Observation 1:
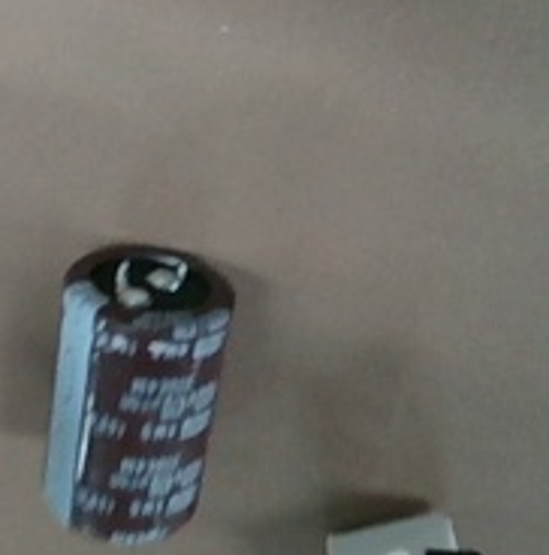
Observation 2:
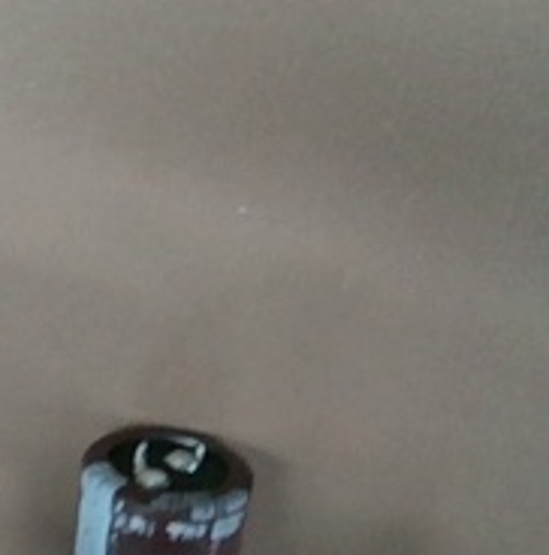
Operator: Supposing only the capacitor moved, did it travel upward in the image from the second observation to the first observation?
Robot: yes
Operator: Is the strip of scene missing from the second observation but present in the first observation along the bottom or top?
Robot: bottom
